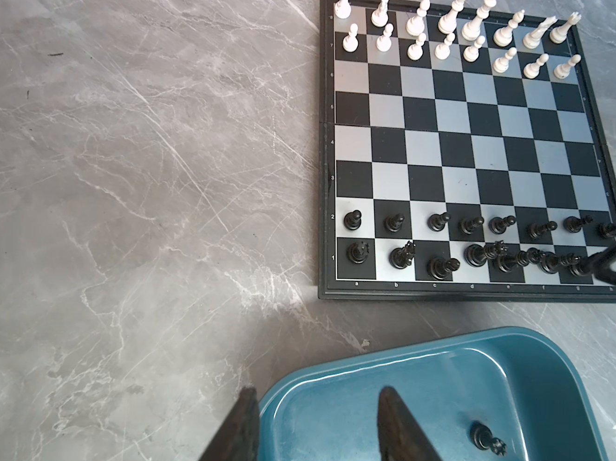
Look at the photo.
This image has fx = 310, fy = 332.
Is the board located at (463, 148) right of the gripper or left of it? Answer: right
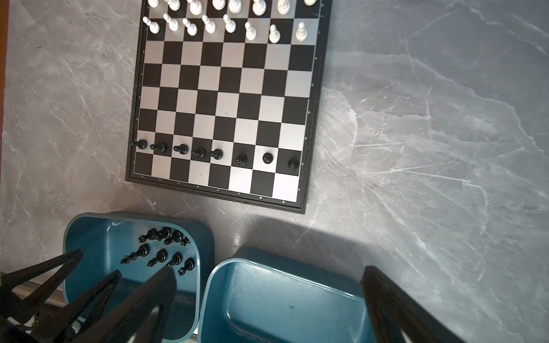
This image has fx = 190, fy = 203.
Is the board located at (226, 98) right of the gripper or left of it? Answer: left
